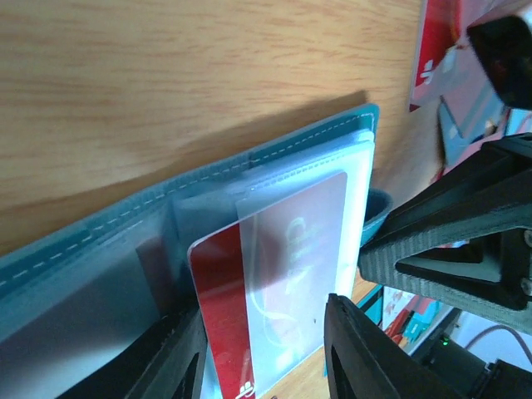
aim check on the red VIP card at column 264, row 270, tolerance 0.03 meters Yes.
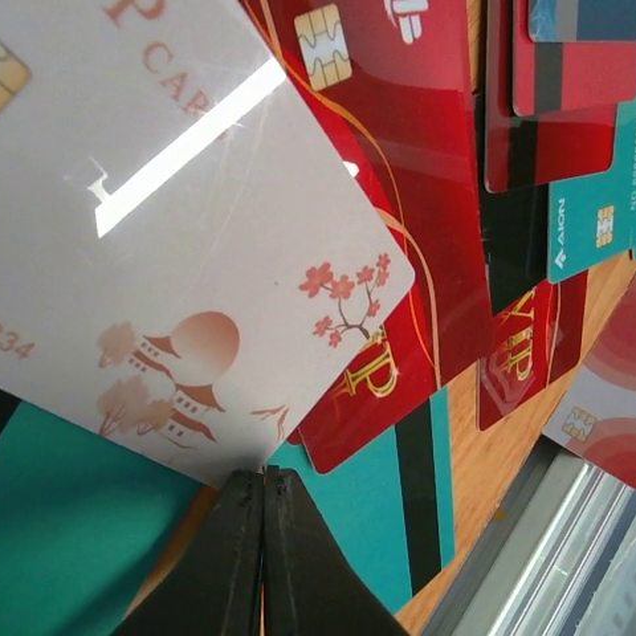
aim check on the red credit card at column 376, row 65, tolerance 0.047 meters No.
